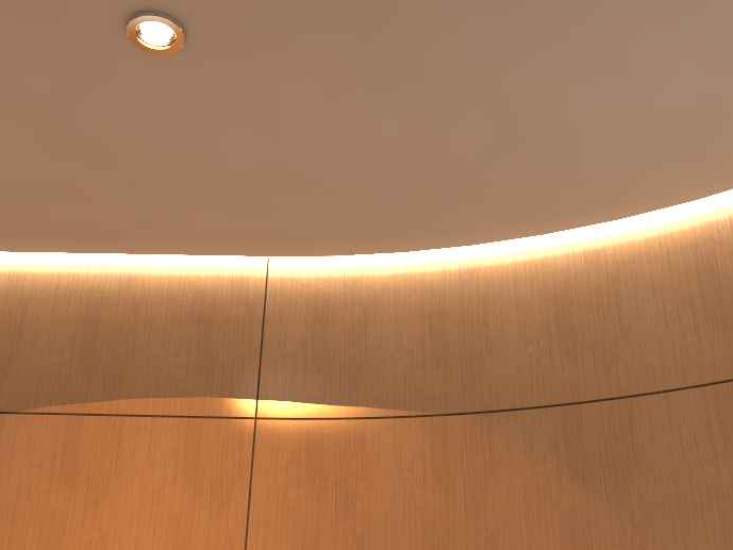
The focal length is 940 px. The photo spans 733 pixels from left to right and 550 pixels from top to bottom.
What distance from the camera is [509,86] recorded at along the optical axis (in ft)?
10.1

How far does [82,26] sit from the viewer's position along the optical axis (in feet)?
9.47

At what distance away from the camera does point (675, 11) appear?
278 cm

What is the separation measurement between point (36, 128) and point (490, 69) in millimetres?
1600

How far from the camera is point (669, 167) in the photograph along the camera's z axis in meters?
3.47

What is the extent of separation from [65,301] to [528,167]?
2.09 m

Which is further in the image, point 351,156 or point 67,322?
point 67,322

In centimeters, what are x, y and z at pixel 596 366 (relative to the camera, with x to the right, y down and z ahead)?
(89, 36, 367)

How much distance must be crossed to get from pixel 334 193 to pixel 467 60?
89 cm

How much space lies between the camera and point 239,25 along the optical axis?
9.40 ft

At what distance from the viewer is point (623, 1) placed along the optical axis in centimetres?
275

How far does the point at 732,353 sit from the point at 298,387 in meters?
1.70

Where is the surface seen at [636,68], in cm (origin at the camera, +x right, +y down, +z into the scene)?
(85, -65, 300)

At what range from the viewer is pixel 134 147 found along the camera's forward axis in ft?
11.3

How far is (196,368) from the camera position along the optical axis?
399cm

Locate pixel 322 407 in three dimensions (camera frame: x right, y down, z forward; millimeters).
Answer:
(-181, 551, 3891)

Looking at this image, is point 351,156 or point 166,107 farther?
point 351,156

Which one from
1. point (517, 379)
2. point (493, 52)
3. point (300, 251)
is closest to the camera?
point (493, 52)

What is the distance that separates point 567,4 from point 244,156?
130 centimetres

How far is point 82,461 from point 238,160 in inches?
55.1

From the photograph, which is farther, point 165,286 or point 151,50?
point 165,286

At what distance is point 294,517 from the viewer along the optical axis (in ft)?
12.1

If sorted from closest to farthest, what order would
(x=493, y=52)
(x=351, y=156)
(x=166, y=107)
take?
(x=493, y=52) < (x=166, y=107) < (x=351, y=156)
